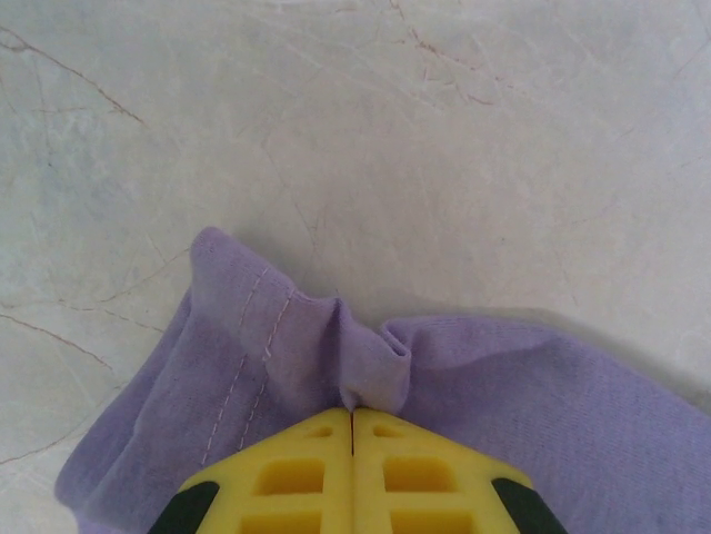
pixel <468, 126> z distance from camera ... 8.7 cm
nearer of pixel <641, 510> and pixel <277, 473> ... pixel <277, 473>
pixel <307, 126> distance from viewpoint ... 8.9 cm
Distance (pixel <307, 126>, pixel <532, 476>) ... 8.9 cm
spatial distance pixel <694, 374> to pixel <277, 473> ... 8.6 cm
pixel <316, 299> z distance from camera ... 9.0 cm
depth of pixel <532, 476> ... 9.4 cm
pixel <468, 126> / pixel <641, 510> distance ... 9.0 cm
